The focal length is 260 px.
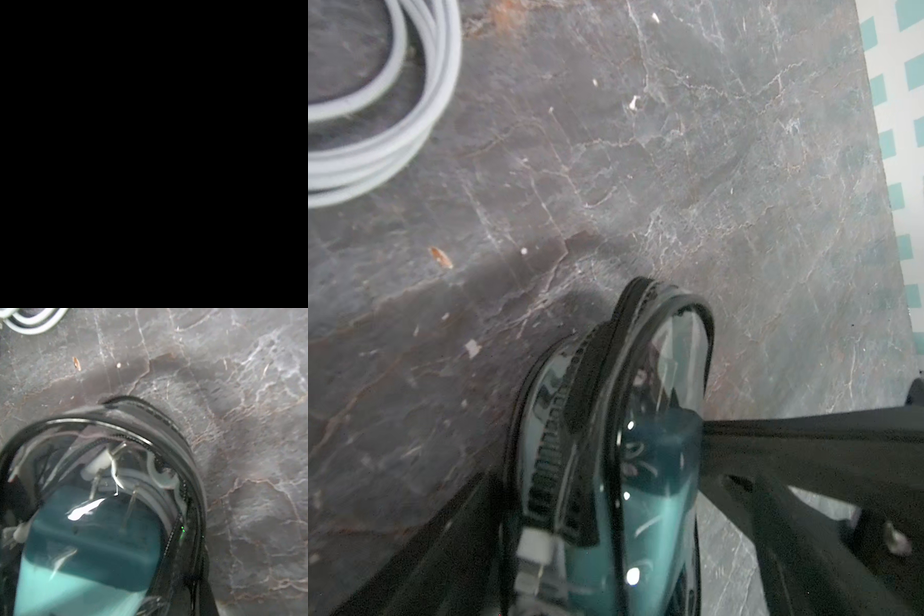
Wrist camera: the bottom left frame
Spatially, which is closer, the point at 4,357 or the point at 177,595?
the point at 177,595

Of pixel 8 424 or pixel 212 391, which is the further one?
pixel 8 424

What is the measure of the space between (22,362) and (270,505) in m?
0.14

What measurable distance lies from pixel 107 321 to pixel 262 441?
0.08 m

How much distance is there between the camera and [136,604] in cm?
9.1

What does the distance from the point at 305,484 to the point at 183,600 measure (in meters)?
0.05

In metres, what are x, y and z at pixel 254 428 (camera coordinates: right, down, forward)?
(0.037, -0.012, 0.091)

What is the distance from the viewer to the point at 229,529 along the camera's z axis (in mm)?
98

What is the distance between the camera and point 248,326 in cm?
8.9

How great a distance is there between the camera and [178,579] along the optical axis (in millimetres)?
90

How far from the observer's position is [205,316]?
97mm

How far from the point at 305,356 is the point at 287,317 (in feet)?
0.05

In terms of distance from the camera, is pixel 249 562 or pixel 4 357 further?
pixel 4 357

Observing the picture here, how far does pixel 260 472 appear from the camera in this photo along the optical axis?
0.299 ft

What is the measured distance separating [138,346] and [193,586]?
0.09 metres

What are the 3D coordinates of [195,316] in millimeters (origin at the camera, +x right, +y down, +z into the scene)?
(17, -53, 99)

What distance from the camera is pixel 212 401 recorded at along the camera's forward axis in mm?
98

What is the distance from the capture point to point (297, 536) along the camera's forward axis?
0.283ft

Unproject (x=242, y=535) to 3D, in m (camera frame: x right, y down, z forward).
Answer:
(0.034, 0.026, 0.096)

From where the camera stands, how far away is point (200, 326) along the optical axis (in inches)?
3.88

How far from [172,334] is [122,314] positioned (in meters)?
0.03
